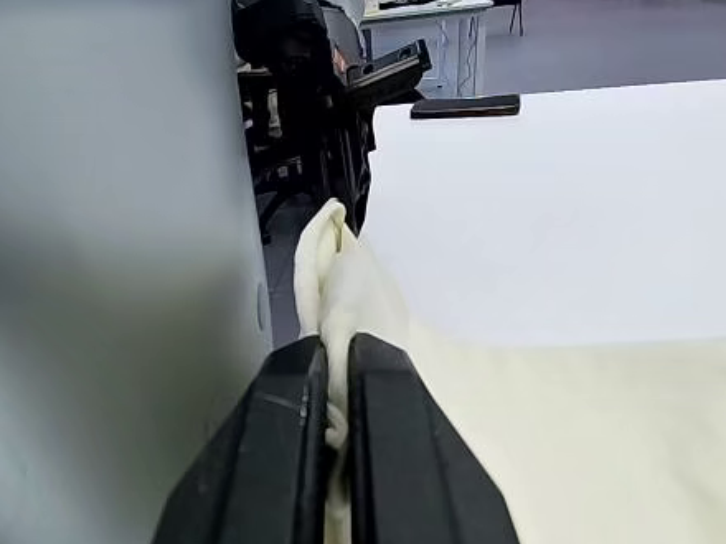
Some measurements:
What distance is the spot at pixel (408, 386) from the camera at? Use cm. 7.3 cm.
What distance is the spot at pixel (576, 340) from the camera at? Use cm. 30.2 cm.
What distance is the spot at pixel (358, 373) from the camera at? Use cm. 7.6 cm.
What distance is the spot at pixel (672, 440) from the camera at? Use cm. 22.0 cm.
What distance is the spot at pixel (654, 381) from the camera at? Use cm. 25.4 cm.
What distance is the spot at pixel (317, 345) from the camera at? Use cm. 8.6 cm.
